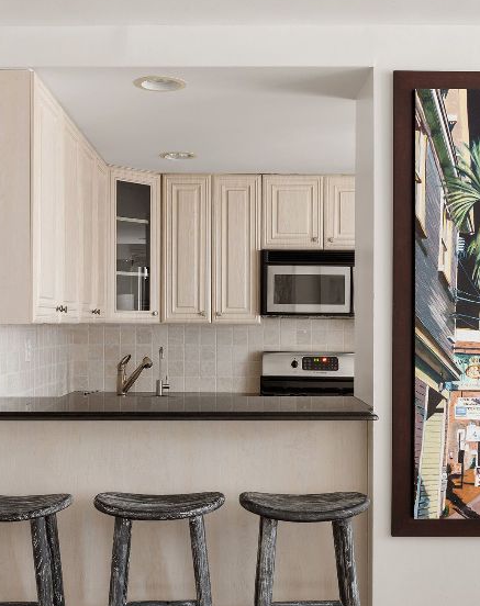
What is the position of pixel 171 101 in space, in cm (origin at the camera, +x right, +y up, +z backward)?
(-28, 83, -329)

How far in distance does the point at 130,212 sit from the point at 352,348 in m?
1.72

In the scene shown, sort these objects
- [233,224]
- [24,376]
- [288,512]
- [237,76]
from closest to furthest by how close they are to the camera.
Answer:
[288,512], [237,76], [24,376], [233,224]

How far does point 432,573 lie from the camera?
277 cm

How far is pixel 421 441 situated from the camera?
2.78 meters

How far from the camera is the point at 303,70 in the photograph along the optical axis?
2.89m

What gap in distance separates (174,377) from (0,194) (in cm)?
252

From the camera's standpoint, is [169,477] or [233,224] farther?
[233,224]

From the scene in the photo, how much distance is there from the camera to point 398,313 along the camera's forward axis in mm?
2817

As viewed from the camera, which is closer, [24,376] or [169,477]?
[169,477]

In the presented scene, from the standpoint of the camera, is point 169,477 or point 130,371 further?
point 130,371

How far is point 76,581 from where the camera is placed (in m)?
2.84

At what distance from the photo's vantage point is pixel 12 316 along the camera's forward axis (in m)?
2.86

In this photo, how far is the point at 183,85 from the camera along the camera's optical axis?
10.1 feet

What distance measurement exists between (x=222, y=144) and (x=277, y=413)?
182 cm

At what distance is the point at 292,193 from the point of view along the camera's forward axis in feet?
15.9

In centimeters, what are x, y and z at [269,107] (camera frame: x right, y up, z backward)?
(13, 83, -337)

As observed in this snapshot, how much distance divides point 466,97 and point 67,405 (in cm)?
183

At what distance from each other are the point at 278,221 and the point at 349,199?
0.45 meters

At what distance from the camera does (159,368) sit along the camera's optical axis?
5.19 m

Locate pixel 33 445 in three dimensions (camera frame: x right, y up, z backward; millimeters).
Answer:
(-752, -518, -2869)

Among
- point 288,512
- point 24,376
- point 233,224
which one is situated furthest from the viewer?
point 233,224

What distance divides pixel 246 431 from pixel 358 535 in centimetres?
56
